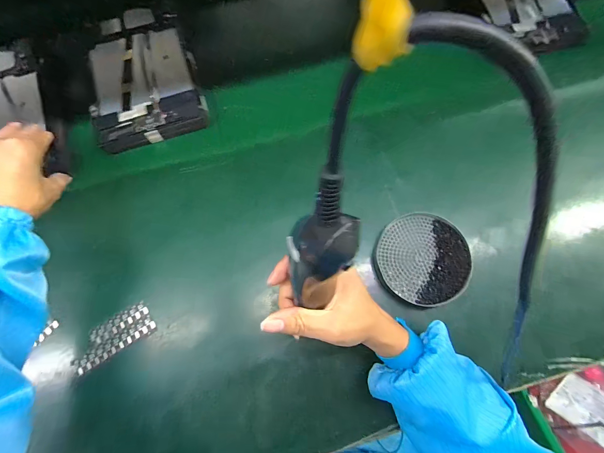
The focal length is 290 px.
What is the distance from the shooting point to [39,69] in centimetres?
45.0

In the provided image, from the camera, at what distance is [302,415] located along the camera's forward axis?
0.330m

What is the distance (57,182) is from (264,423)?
359 millimetres

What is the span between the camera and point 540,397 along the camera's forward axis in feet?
1.726

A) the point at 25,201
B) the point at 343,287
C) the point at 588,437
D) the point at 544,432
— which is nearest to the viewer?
the point at 343,287

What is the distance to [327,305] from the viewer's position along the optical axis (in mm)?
237

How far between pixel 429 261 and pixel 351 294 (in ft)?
0.539

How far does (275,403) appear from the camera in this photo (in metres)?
0.335

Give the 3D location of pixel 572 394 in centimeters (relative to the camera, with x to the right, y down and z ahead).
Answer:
(51.9, 32.4, 53.9)

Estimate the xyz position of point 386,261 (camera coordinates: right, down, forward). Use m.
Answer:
(0.108, 0.045, 0.365)

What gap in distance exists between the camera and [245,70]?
0.596m

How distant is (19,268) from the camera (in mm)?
279

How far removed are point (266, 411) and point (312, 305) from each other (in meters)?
0.184

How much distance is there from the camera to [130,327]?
35.6 centimetres

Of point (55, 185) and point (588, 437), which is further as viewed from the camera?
point (588, 437)

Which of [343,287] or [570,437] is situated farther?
[570,437]

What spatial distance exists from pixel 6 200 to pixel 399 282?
1.380 feet

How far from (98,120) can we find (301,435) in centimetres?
48.2

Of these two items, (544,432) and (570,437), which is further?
(570,437)

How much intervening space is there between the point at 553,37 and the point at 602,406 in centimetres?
63.2

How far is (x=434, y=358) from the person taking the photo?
24.9 cm

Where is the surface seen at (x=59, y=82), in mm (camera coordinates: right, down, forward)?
(-363, -214, 461)

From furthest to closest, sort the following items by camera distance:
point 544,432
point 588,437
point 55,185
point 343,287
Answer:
point 588,437 > point 544,432 > point 55,185 > point 343,287
